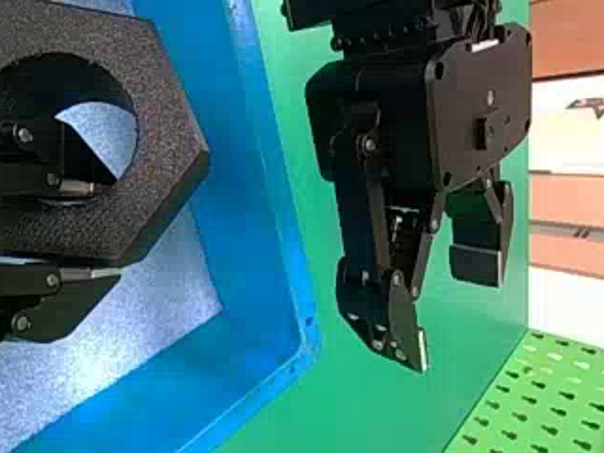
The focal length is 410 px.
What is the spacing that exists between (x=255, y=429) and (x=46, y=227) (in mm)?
350

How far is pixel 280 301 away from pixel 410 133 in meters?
0.18

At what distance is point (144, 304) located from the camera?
29.7cm

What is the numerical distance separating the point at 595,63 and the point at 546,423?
2162 mm

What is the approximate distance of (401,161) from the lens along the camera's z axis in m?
0.15

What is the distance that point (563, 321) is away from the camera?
111.0 centimetres

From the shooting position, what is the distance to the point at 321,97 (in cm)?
16.3

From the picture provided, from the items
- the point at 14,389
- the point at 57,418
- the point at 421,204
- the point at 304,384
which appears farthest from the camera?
the point at 304,384

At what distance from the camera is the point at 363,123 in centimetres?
14.6

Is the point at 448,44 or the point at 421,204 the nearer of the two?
the point at 448,44

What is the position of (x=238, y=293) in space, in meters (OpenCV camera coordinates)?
(-0.050, 0.053, 0.318)

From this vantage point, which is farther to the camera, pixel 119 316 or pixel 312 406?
pixel 312 406

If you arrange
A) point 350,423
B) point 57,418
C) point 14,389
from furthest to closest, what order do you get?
point 350,423 → point 57,418 → point 14,389

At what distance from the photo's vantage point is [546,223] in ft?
5.57

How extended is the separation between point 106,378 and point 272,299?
0.431 ft

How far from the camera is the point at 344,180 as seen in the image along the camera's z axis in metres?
0.15

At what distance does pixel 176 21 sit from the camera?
0.26 metres

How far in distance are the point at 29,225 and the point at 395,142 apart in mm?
128

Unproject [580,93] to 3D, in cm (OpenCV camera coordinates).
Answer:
(146.9, -70.4, 220.3)

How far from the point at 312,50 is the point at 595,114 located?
2.38 meters

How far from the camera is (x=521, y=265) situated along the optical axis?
35.14 inches

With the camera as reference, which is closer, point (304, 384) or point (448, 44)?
point (448, 44)

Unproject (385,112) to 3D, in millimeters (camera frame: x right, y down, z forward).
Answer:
(29, -40, 145)
